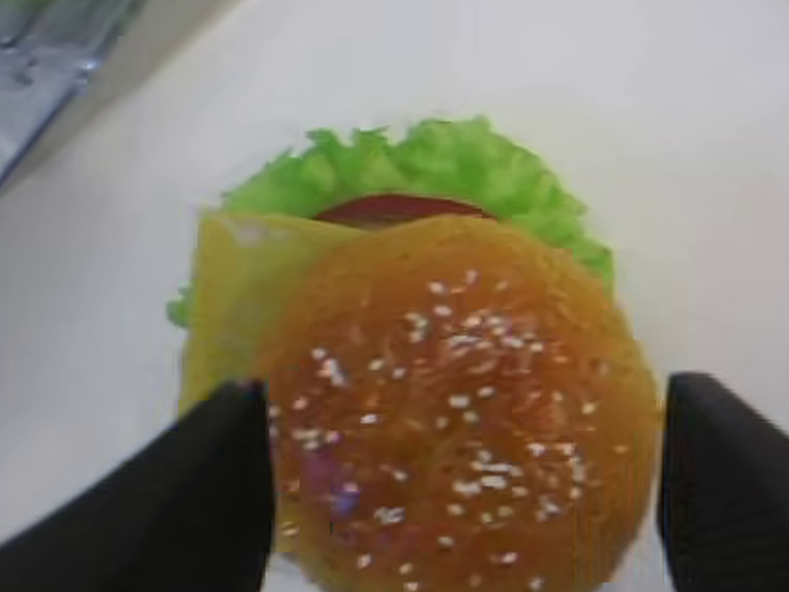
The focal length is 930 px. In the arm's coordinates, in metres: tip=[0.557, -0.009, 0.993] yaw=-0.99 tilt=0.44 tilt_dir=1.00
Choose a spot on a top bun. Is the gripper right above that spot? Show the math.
Top bun: pixel (465, 412)
Going straight down, the gripper lands at: (511, 418)
Error right in the picture ≈ -0.009 m
Error up in the picture ≈ 0.001 m
Picture right, in the arm's axes = (cos(yaw), sin(yaw)) = (cos(-0.99), sin(-0.99)) = (0.549, -0.836)
Picture up, in the arm's axes = (-sin(yaw), cos(yaw)) = (0.836, 0.549)
Move = error right × picture right + error up × picture up = -0.009 × (0.549, -0.836) + 0.001 × (0.836, 0.549) = (-0.004, 0.008) m
New position = tip + move = (0.557, -0.009) + (-0.004, 0.008) = (0.553, -0.001) m
Length of the move = √((-0.004)² + 0.008²) = 0.009 m
Lined up (within 0.02 m)? 0.009 < 0.02, so yes
